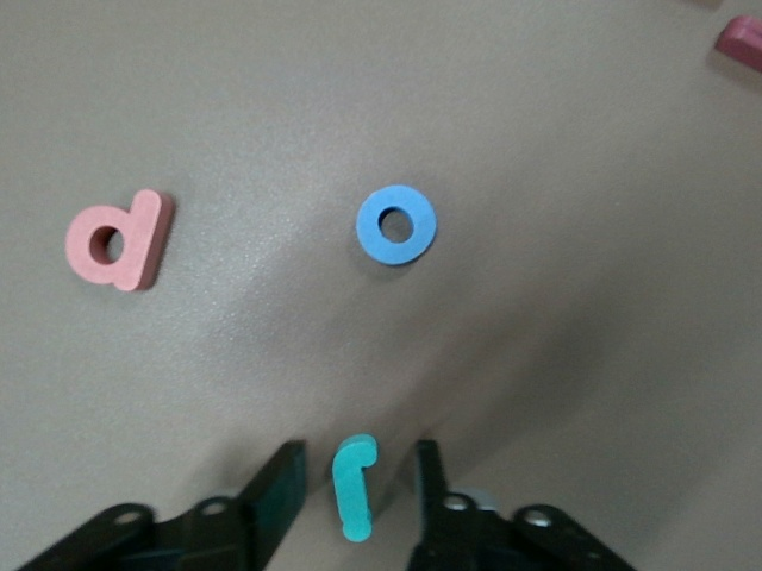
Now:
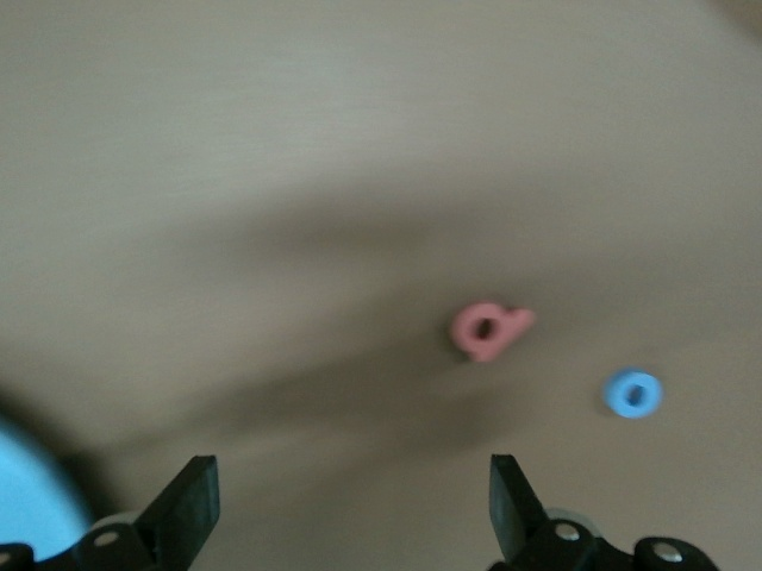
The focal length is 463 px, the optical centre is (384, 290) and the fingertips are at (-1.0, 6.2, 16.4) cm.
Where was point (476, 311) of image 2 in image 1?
[78, 226]
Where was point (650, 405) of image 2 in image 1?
[423, 230]
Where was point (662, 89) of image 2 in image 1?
out of view
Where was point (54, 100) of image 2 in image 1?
out of view
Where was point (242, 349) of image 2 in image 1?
out of view
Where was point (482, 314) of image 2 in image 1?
[90, 227]
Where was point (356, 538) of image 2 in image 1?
out of view
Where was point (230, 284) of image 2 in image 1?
out of view
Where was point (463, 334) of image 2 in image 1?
[83, 264]
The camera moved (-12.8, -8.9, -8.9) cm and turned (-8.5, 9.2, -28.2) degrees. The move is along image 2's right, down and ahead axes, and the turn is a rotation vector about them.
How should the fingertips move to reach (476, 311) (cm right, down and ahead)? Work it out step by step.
Same point in image 1: (78, 226)
Lens distortion: small
With the camera's turn undone = (78, 226) rotated by (8.5, -9.2, 28.2) degrees = (38, -43)
Shift in x = 38 - 476 = -438 px
Pixels from centre = 38 - 384 = -346 px
Depth = (focal length * move right - pixels from centre * move ahead) / shift = (463 * (-12.8) - (-346) * (-8.9)) / (-438) = (-5926.4 - 3079.4) / (-438) = -9005.8 / (-438) = 20.6 cm
Right of the camera = (x - centre x) * depth / focal length = (476 - 384) * 20.6 / 463 = 4.1 cm
Down from the camera = (y - centre y) * depth / focal length = (311 - 290) * 20.6 / 463 = 0.9 cm
Offset = (right, down, depth) - fingertips = (4.1, 0.9, 20.6) - (-1.0, 6.2, 16.4) = (5.1, -5.3, 4.2) cm
Would the fingertips close on that exact spot? no
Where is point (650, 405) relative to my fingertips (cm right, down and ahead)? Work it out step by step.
Same point in image 1: (423, 230)
Lens distortion: small
With the camera's turn undone = (423, 230) rotated by (8.5, -9.2, 28.2) degrees = (393, 170)
Shift in x = 393 - 650 = -257 px
Pixels from centre = 393 - 384 = 9 px
Depth = (focal length * move right - pixels from centre * move ahead) / shift = (463 * (-12.8) - 9 * (-8.9)) / (-257) = (-5926.4 - (-80.1)) / (-257) = -5846.3 / (-257) = 22.7 cm
Right of the camera = (x - centre x) * depth / focal length = (650 - 384) * 22.7 / 463 = 13.0 cm
Down from the camera = (y - centre y) * depth / focal length = (405 - 290) * 22.7 / 463 = 5.6 cm
Offset = (right, down, depth) - fingertips = (13.0, 5.6, 22.7) - (-1.0, 6.2, 16.4) = (14.0, -0.6, 6.3) cm
Would the fingertips close on that exact spot? no
